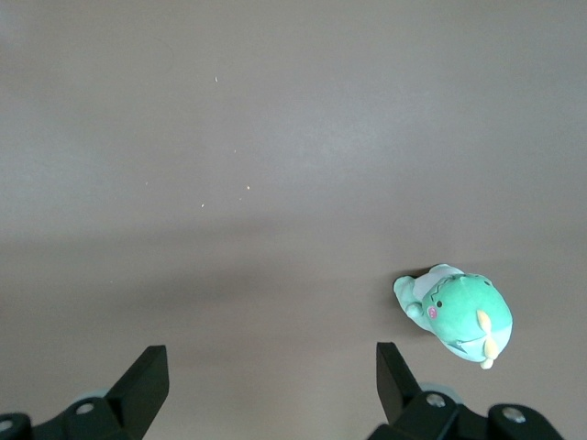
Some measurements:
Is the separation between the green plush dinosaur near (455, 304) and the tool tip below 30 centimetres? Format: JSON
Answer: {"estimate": false}
